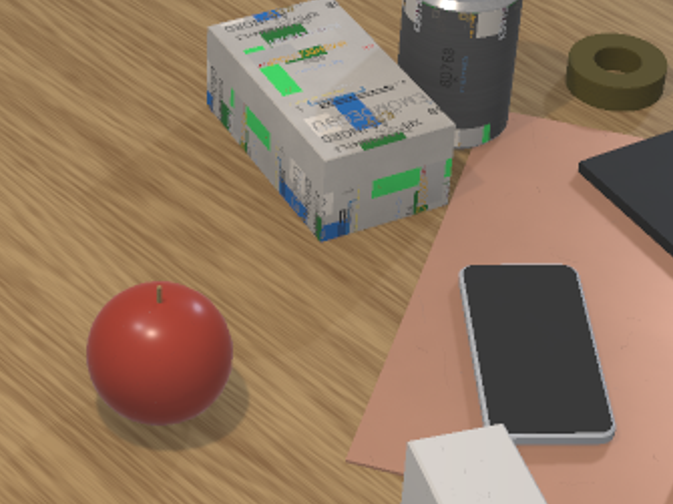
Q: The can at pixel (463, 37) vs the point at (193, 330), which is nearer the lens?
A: The point at (193, 330)
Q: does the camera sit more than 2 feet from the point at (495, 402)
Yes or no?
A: Yes
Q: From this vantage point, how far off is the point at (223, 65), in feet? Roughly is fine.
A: 4 feet
